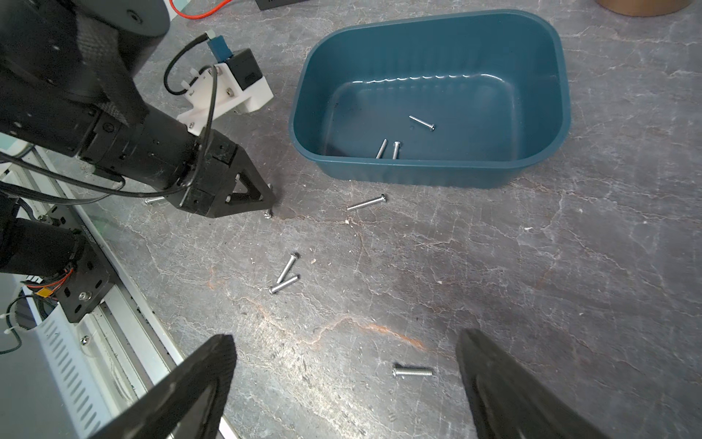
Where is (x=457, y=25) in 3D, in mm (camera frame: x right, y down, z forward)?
(123, -190, 268)

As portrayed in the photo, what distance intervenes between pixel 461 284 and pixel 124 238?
1.428 feet

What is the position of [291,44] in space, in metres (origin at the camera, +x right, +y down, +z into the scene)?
(-0.089, -0.256, 0.402)

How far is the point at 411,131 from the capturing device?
29.6 cm

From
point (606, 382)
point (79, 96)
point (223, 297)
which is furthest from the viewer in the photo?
point (223, 297)

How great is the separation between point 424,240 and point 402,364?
0.362 feet

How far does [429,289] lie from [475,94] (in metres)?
0.220

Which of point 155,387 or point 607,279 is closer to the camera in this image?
point 155,387

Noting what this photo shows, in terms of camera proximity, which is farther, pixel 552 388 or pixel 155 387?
pixel 552 388

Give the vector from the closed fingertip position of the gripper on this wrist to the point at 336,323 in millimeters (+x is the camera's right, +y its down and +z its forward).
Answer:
(-10, 52, 150)

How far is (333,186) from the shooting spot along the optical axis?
0.978 ft

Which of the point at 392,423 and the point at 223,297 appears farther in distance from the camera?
the point at 223,297

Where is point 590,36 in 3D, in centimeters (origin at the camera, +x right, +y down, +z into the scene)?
(28.5, -19.1, 28.5)

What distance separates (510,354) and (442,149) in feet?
0.639

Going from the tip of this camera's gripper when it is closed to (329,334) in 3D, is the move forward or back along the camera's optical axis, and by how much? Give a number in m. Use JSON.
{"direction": "forward", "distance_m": 0.148}

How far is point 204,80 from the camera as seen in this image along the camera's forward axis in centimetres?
22.8

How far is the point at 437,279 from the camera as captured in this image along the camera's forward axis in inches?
9.35

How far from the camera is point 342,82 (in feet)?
1.090

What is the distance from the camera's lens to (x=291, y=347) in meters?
0.247

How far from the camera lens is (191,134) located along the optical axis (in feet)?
0.709

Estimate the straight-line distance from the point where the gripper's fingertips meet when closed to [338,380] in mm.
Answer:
164

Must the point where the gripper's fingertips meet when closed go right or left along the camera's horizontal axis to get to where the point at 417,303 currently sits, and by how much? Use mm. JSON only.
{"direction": "right", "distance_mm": 68}

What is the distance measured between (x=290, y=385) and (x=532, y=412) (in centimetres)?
23.0

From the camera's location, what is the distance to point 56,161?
1.453 feet

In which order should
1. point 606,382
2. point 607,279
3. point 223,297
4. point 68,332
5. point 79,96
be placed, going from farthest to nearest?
point 68,332 → point 223,297 → point 607,279 → point 606,382 → point 79,96

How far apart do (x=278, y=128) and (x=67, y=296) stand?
1.139 ft

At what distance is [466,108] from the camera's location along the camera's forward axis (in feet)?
0.946
